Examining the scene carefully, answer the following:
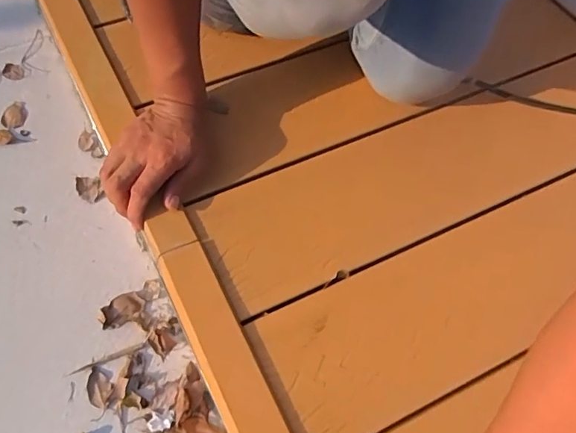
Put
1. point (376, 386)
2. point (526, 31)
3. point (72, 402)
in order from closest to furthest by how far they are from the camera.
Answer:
point (72, 402), point (376, 386), point (526, 31)

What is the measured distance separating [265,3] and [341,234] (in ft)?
0.964

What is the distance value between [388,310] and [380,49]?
0.936ft

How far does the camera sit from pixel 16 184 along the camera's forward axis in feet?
1.805

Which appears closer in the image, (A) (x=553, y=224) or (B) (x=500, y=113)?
(A) (x=553, y=224)

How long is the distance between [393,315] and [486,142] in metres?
0.269

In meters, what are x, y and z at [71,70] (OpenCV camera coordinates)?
(-0.267, -0.182, 0.579)

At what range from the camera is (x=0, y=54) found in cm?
61.7

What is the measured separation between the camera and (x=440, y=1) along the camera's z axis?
1.836 feet

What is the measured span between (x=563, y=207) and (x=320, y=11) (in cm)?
42.0

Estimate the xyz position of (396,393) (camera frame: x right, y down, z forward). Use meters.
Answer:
(0.101, 0.173, 0.510)

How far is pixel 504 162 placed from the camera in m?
0.668

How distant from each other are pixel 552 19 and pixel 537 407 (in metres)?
0.671

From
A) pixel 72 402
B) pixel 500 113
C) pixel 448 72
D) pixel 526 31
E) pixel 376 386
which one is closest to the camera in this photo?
pixel 72 402

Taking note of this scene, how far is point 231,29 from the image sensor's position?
25.65 inches

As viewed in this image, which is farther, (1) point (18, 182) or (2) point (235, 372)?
(1) point (18, 182)

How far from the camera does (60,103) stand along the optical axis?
610 mm

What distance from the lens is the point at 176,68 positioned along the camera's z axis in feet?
1.659

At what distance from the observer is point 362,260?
568 mm

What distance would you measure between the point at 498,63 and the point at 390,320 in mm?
497

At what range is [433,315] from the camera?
21.92 inches

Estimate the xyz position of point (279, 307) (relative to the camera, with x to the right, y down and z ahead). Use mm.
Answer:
(-11, 94, 515)

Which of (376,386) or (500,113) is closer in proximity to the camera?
(376,386)
